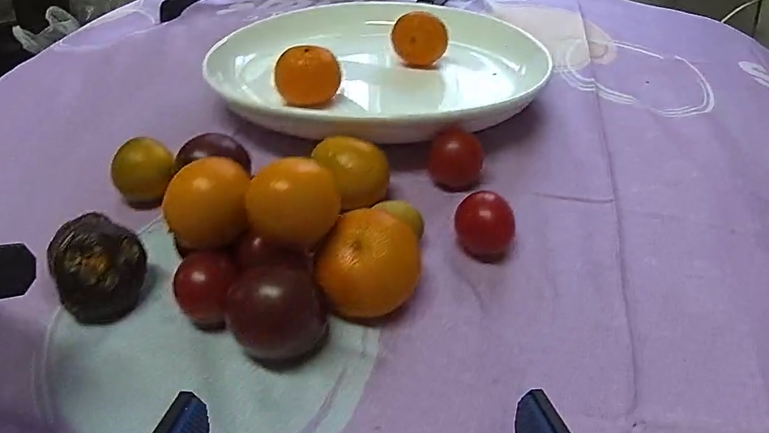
[request] Tell which is farther away: the small orange near [367, 262] or the white oval plate near [493, 68]. Reply in plain English.
[reply] Probably the white oval plate.
[request] Determine whether the small orange near [367, 262] is wider than 6 cm. Yes or no?
[reply] No
